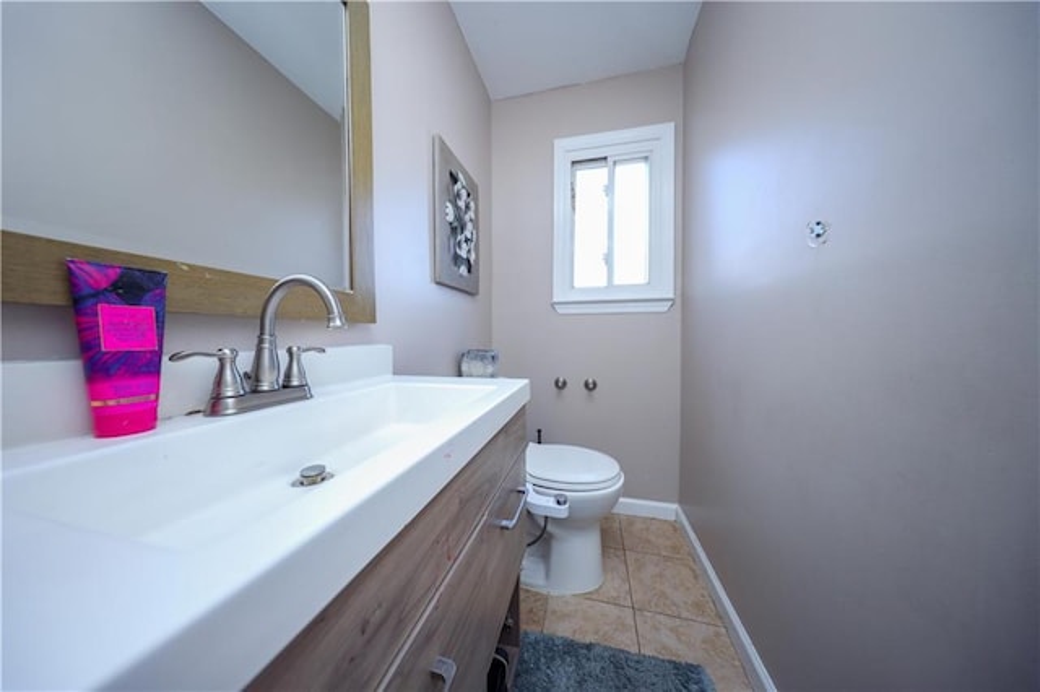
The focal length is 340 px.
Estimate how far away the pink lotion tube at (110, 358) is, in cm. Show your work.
Edges: (111, 264), (111, 437)
True size ~ 21.7 cm
Size in the image = 437 - 264 = 173 px
Depth = focal length * true size / size in the image = 340 * 21.7 / 173 = 42.6 cm
